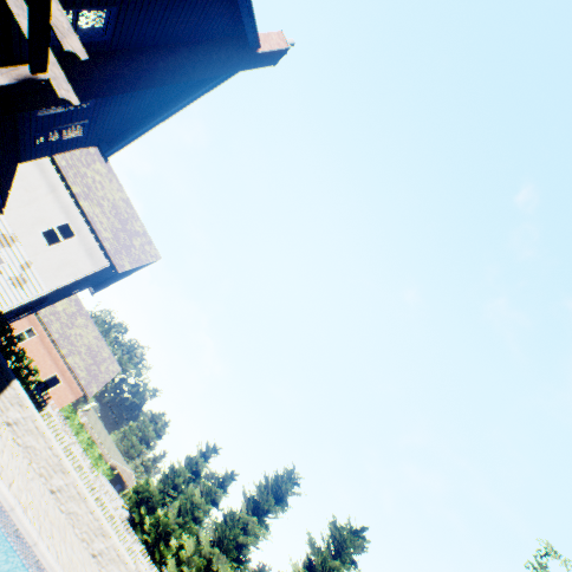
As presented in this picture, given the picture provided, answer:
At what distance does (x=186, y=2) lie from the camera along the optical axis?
8.83m

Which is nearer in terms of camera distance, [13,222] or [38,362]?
[13,222]

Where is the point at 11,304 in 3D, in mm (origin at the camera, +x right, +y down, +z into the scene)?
(-13668, 870, 18777)

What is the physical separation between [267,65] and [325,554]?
26.9 metres

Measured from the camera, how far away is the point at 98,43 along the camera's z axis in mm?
8730

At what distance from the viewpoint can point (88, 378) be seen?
126 feet

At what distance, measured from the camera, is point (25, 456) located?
11584 millimetres

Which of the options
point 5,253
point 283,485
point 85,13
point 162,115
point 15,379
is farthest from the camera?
point 283,485

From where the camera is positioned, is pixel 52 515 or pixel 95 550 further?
pixel 95 550

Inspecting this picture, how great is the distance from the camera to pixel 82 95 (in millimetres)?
9338

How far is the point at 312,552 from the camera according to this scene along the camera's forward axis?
24.7 meters

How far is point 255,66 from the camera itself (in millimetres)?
12611

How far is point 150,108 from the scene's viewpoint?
13.2m

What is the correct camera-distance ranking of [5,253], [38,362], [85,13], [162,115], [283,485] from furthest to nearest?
1. [38,362]
2. [283,485]
3. [5,253]
4. [162,115]
5. [85,13]

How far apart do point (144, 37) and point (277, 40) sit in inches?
186

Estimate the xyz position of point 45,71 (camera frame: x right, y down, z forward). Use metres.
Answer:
(-2.51, -2.25, 3.88)

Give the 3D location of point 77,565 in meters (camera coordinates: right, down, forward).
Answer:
(-5.29, 7.06, 9.76)

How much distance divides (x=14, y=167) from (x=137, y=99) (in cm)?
442

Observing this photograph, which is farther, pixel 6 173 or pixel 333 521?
pixel 333 521

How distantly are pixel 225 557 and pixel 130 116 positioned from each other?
3085 cm

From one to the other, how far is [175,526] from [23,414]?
1158 inches

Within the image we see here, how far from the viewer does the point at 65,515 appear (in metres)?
12.0

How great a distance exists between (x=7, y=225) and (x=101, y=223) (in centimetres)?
443
